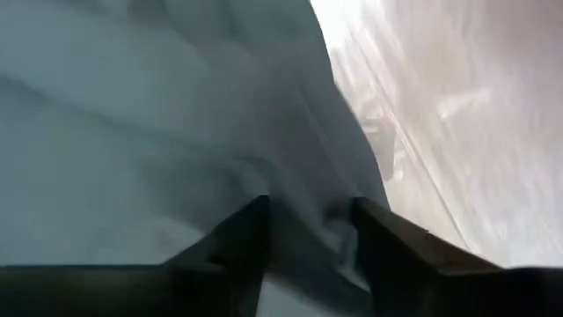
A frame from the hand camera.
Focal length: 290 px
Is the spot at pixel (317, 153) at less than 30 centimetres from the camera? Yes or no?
Yes
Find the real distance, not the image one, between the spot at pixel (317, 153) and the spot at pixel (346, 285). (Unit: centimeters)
5.3 centimetres
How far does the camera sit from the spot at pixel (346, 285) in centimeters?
11.1 centimetres
